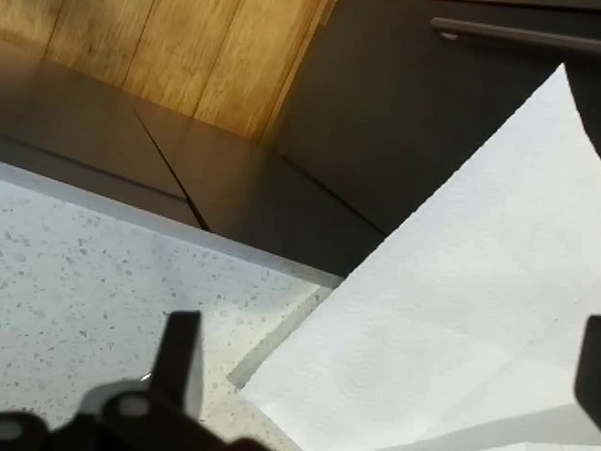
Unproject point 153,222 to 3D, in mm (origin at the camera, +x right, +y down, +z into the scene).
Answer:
(-93, -2, 439)

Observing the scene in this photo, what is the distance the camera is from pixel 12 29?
4.049 ft

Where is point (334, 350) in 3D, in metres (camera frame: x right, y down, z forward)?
(0.022, 0.082, 0.459)

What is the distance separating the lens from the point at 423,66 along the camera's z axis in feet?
3.048

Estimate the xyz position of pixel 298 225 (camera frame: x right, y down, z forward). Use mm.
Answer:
(-3, 0, 728)

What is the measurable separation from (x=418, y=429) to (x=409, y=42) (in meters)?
0.645

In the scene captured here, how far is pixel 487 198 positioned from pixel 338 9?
96.3cm

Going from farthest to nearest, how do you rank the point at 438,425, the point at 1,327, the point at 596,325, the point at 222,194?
the point at 222,194 → the point at 438,425 → the point at 1,327 → the point at 596,325

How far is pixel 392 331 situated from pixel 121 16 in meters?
1.013

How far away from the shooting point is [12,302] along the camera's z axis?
0.408m

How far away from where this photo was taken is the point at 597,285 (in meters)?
0.516

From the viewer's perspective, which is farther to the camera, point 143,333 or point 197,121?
point 197,121

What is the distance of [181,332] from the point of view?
0.469ft

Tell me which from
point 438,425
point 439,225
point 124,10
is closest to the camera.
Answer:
point 439,225

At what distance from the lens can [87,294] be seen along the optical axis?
422mm

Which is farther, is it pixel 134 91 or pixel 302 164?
pixel 134 91

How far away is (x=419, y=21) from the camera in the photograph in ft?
3.271

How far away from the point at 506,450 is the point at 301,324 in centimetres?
17.8

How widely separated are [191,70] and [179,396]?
1.296 meters

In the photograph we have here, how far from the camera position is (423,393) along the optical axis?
49.5cm

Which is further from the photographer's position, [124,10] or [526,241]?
[124,10]

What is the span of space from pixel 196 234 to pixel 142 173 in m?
0.218

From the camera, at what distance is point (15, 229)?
0.397m
